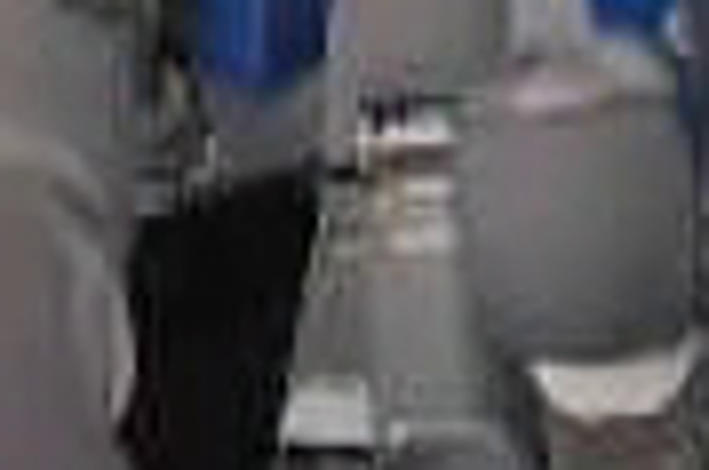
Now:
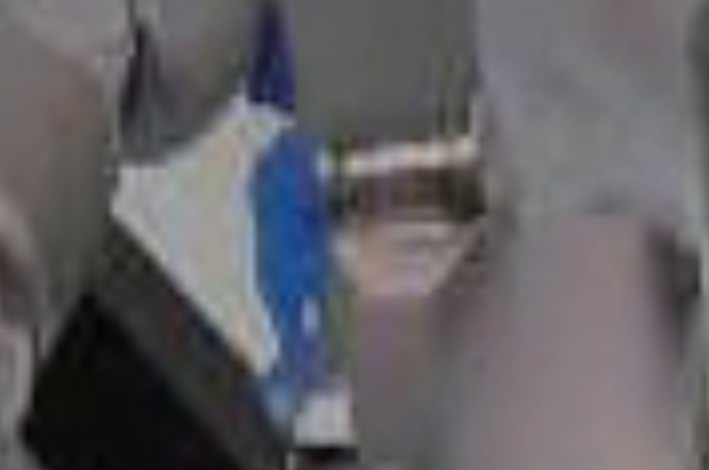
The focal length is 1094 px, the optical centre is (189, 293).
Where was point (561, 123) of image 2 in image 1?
out of view
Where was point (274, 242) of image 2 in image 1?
out of view
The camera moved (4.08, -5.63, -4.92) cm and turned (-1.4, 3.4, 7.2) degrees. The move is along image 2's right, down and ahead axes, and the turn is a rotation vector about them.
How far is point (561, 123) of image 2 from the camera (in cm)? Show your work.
Same point in image 1: out of view, so can't triangulate
Estimated depth: about 16.6 cm
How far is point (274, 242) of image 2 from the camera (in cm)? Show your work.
Same point in image 1: out of view, so can't triangulate
Estimated depth: about 23.5 cm
